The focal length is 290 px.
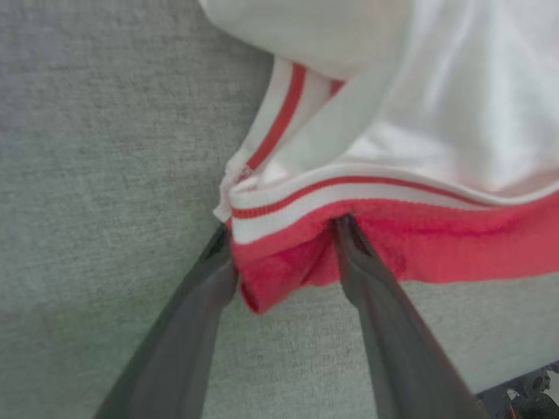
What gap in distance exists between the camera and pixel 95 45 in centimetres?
6.5

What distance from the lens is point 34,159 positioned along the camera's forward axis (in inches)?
2.71

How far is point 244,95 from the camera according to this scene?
2.96 inches

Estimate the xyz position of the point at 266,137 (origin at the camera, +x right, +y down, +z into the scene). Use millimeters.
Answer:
(-4, -20, 79)

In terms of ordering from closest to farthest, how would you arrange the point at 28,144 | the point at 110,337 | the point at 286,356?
the point at 28,144 < the point at 110,337 < the point at 286,356

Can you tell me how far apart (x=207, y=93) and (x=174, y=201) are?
0.100 ft

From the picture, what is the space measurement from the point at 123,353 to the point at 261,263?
54 mm

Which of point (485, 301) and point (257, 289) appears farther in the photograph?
point (485, 301)

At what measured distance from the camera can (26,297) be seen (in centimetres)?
7.9

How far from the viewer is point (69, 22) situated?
0.062 meters

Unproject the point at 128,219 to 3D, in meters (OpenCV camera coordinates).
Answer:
(-0.042, 0.003, 0.078)

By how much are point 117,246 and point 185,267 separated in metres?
0.020

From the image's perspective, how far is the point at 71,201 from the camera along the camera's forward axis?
7.3cm

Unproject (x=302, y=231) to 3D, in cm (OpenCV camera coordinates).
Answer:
(0.7, 0.7, 8.7)

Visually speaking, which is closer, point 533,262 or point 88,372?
point 88,372

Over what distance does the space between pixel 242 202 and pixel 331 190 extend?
0.026 m

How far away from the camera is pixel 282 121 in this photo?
7.9cm

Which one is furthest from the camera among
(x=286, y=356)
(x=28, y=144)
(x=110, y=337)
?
(x=286, y=356)

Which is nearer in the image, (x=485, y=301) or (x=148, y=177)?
(x=148, y=177)

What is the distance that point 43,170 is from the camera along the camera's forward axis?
0.229ft

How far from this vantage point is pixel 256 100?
0.076 m

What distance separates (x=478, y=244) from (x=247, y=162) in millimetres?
95
